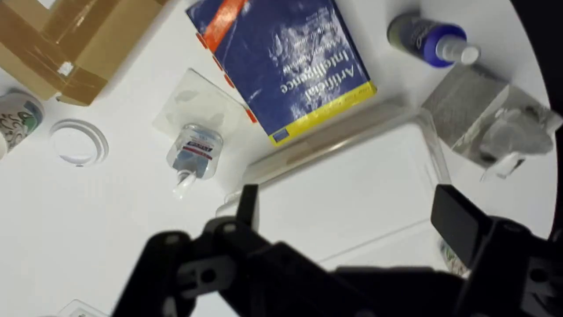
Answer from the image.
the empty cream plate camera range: No empty cream plate in this image.
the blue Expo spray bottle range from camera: 37.6 cm.
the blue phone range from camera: Not in this picture.
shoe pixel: No shoe visible.
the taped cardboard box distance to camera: 42.6 cm.
